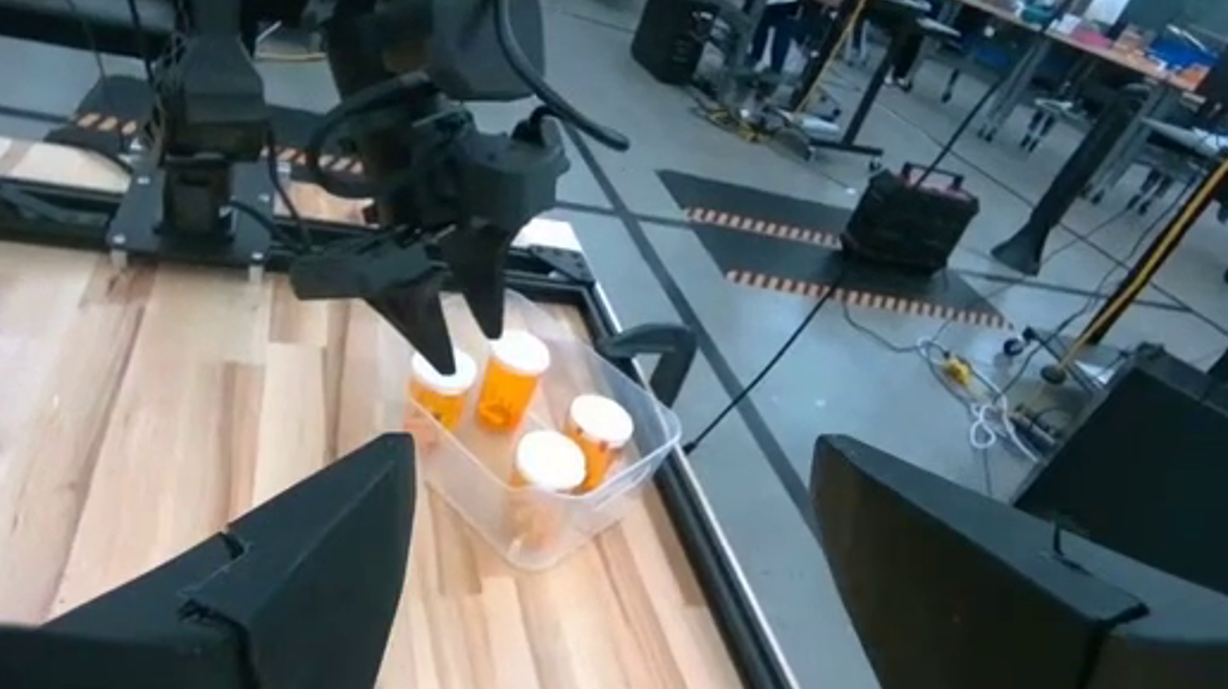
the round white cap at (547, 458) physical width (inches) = 1.7
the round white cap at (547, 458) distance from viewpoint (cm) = 49.4
